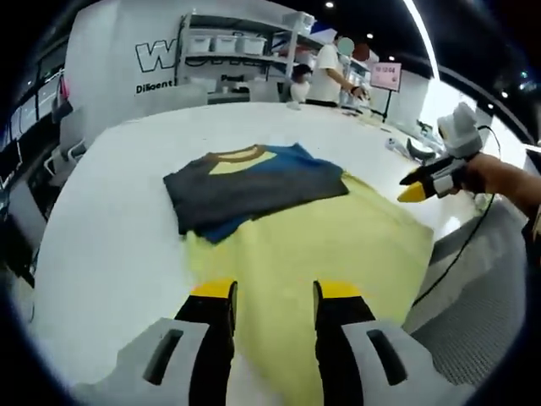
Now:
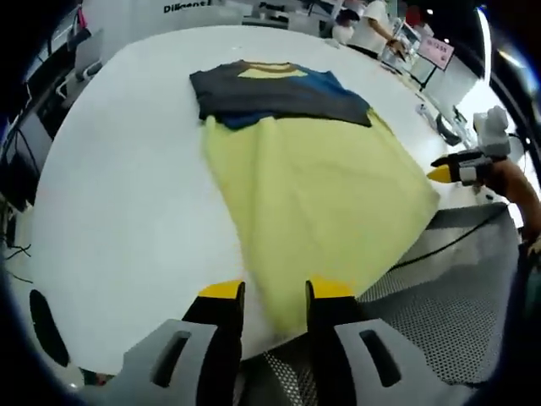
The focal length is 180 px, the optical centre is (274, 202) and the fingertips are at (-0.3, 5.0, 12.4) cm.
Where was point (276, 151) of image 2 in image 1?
[261, 258]
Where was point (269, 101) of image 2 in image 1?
[244, 200]
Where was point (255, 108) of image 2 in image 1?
[232, 213]
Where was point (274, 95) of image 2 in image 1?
[247, 191]
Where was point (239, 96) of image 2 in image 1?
[214, 201]
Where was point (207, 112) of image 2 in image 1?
[186, 227]
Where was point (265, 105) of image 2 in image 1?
[241, 207]
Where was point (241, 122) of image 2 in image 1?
[221, 232]
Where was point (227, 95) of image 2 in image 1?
[202, 200]
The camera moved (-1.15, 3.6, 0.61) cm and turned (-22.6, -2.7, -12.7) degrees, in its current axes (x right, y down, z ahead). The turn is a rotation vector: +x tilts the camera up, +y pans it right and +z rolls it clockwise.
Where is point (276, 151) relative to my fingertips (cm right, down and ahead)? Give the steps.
Match in image 1: (261, 258)
Lens distortion: too large to triangulate
Depth ≈ 18.9 cm
Right of the camera = (x − centre x) × depth ÷ focal length = (276 − 274) × 18.9 ÷ 180 = 0.2 cm
Down from the camera = (y − centre y) × depth ÷ focal length = (151 − 202) × 18.9 ÷ 180 = -5.4 cm
Offset = (right, down, depth) − fingertips = (0.2, -5.4, 18.9) − (-0.3, 5.0, 12.4) = (0.5, -10.4, 6.5) cm
Between the fingers? no
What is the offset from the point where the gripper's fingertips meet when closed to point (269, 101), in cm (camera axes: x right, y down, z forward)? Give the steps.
Match in image 1: (244, 200)
Lens distortion: too large to triangulate
Depth ≈ 22.3 cm
Right of the camera ≈ -0.8 cm
Down from the camera ≈ -14.2 cm
Offset = (right, down, depth) − fingertips = (-0.8, -14.2, 22.3) − (-0.3, 5.0, 12.4) = (-0.5, -19.2, 9.9) cm
Between the fingers? no
